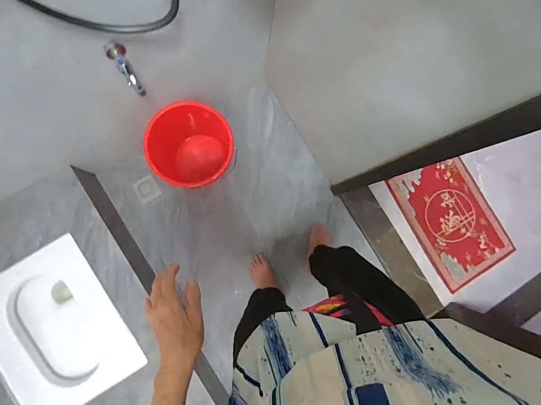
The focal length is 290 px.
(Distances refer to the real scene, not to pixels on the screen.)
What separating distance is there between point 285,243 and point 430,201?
69.4 centimetres

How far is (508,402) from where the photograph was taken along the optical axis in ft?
0.57

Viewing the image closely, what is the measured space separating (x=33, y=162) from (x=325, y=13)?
144.4cm

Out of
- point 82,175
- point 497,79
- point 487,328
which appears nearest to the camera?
point 497,79

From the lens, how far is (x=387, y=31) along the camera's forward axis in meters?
0.61

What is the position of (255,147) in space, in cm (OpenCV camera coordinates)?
(-6.5, -24.6, 127.0)

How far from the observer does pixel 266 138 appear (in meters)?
1.28

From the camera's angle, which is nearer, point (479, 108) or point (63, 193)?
point (479, 108)

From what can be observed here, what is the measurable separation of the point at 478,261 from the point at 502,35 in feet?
3.86

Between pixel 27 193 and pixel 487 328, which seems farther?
pixel 487 328

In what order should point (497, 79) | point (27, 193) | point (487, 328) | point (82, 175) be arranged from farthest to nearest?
point (487, 328), point (82, 175), point (27, 193), point (497, 79)

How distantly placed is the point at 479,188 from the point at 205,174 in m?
1.29

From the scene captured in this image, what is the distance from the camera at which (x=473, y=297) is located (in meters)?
1.28

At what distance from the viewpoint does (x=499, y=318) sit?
126.4cm

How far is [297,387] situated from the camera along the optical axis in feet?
0.92

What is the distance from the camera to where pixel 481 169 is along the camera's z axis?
1358 mm

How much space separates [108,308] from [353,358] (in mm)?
1247

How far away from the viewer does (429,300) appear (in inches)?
50.50

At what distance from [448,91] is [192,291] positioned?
0.59m

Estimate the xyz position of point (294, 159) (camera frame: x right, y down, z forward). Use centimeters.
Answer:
(10.8, -19.6, 129.9)

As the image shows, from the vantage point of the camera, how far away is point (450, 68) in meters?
0.54

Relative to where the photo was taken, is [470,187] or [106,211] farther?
[470,187]

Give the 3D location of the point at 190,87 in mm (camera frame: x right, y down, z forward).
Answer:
(-291, -420, 1044)
